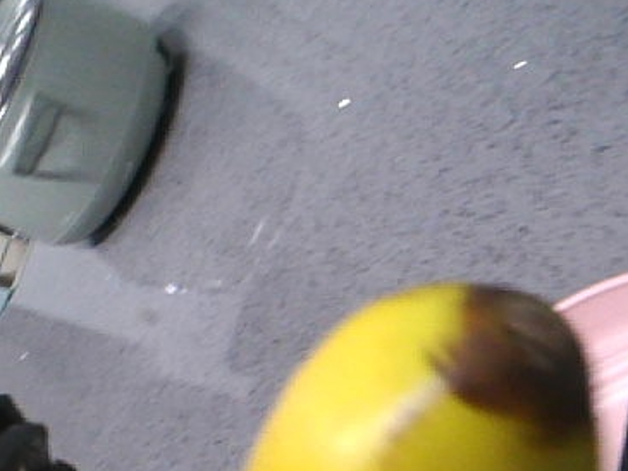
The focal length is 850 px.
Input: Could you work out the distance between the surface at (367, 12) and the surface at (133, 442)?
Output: approximately 33.3 centimeters
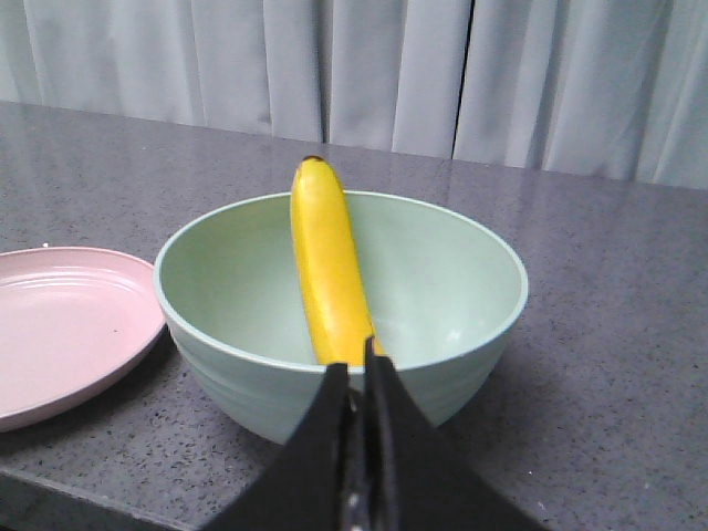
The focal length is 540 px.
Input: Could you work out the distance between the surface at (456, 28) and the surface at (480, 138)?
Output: approximately 15.0 centimeters
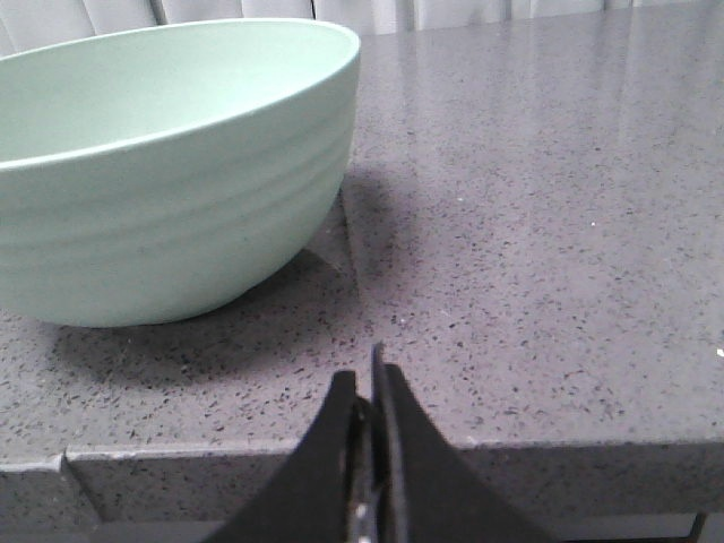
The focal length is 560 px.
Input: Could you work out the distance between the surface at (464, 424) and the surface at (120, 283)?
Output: approximately 11.9 centimeters
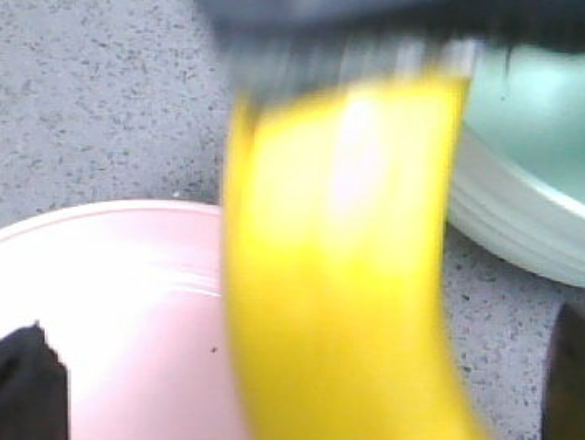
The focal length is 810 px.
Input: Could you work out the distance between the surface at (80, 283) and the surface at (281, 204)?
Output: approximately 16.3 centimeters
